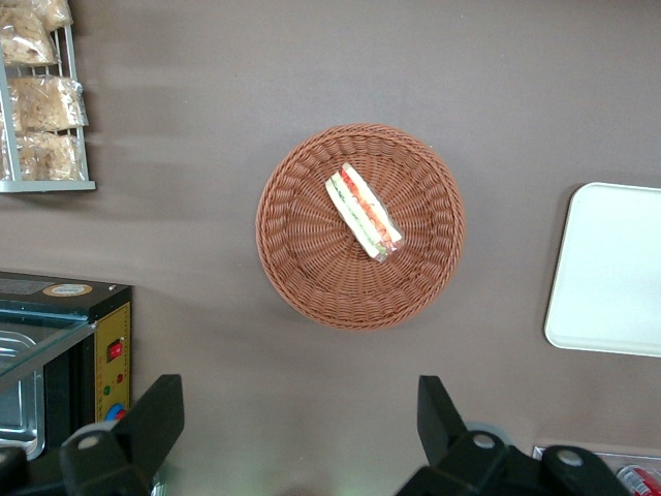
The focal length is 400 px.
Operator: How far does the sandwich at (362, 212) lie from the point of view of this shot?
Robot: 0.519 meters.
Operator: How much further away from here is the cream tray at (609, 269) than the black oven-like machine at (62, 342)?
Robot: 0.151 meters.
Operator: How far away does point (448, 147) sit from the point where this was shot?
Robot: 0.598 meters.
